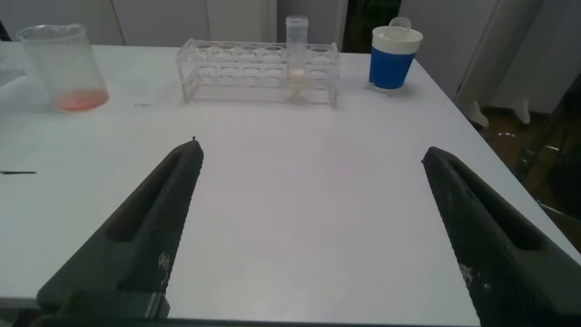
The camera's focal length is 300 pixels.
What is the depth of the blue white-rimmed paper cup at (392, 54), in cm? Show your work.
Actual size ≈ 6.7 cm
Opposite edges: (372, 46), (410, 62)
Apparent size = sqrt((410 - 372)^2 + (62 - 46)^2) = 41 px
Distance = focal length * actual size / apparent size = 300 * 6.7 / 41 = 49.0 cm
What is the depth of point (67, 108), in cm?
43.0
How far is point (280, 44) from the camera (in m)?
0.476
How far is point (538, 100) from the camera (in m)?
1.724
